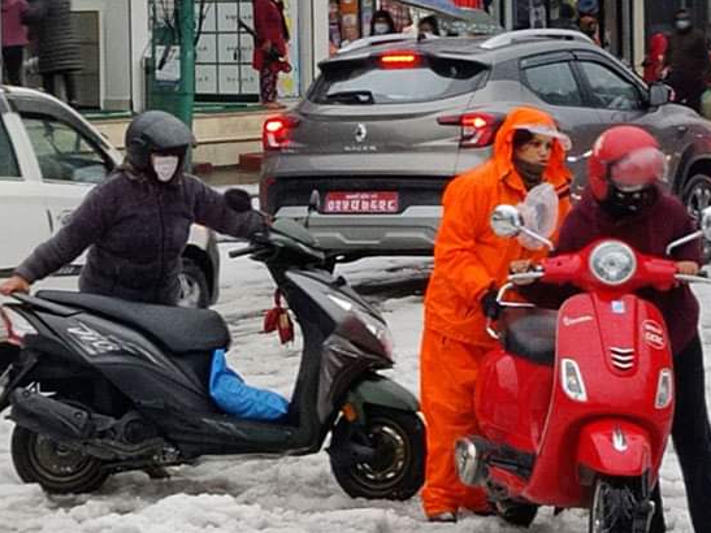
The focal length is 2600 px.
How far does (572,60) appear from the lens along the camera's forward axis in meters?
16.8

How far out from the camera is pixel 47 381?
993 cm

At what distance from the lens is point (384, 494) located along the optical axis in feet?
31.9

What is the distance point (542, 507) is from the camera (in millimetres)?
9656

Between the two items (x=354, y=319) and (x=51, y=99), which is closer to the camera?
(x=354, y=319)

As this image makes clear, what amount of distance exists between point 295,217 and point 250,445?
6.30m

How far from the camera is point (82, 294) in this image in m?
9.95

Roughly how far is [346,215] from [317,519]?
6.65 metres

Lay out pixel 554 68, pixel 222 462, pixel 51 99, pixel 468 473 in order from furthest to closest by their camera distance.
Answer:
pixel 554 68 → pixel 51 99 → pixel 222 462 → pixel 468 473

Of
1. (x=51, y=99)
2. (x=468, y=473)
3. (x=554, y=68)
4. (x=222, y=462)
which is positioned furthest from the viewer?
(x=554, y=68)

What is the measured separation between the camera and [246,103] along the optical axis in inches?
1209

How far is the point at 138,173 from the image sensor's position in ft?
33.6

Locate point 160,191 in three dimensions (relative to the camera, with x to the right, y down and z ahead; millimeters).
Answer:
(-773, -296, 10303)

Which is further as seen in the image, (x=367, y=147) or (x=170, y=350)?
(x=367, y=147)

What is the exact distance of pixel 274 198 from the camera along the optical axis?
635 inches

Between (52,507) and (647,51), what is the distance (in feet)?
102

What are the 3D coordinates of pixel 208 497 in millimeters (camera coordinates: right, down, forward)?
(-537, 844, 9487)

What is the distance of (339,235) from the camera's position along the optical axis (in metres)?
15.8

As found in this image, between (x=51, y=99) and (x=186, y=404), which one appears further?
(x=51, y=99)

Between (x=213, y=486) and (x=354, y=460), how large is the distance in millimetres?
669

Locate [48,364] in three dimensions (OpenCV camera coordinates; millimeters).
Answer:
(-1165, 372, 9854)

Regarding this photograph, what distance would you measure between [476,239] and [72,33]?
64.8 feet

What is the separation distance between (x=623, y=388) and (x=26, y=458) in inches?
111
